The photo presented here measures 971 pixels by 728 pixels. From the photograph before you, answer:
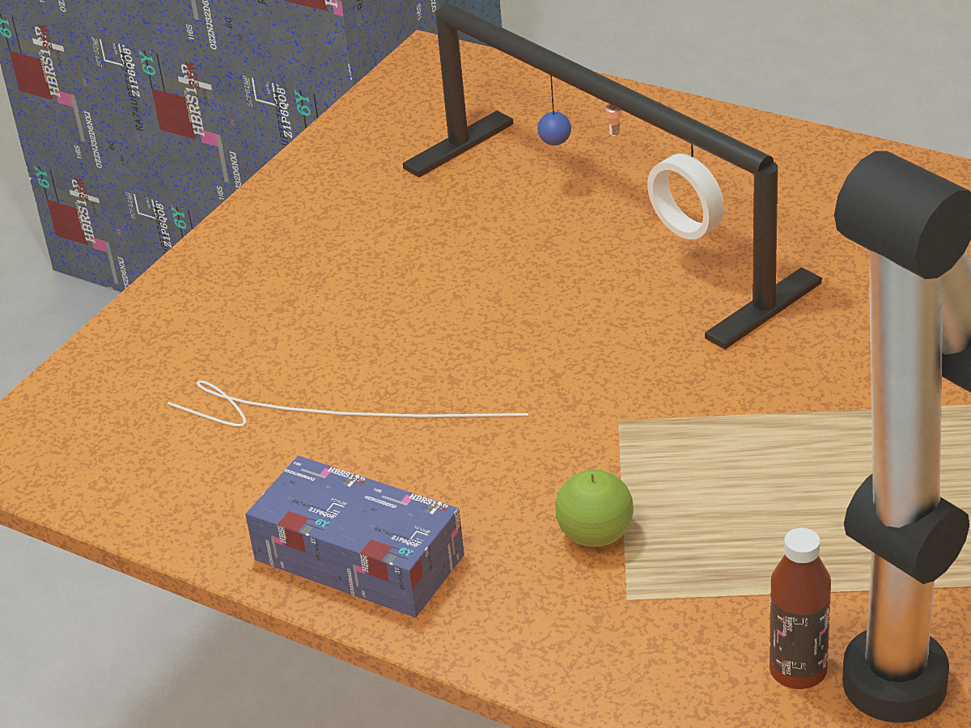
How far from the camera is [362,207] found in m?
2.490

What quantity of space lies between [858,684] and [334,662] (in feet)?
4.541

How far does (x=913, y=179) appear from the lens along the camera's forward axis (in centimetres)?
146.6

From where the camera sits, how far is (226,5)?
3229 mm

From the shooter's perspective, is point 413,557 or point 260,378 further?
point 260,378

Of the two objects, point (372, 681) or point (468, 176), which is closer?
point (468, 176)

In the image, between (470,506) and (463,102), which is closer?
(470,506)

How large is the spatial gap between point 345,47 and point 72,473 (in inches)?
46.77

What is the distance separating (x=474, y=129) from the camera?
2586 millimetres

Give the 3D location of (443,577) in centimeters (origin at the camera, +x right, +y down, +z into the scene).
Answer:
(-4.0, 20.5, 197.9)

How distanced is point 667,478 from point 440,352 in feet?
1.071

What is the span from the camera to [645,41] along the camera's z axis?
4.392 meters

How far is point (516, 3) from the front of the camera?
4.562m

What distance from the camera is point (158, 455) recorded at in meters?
2.161

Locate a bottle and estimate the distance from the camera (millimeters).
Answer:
(799, 613), 1783 millimeters

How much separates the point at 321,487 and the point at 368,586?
0.115 m

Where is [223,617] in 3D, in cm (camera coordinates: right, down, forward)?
(-40.1, 38.9, 314.8)

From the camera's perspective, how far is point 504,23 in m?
4.496
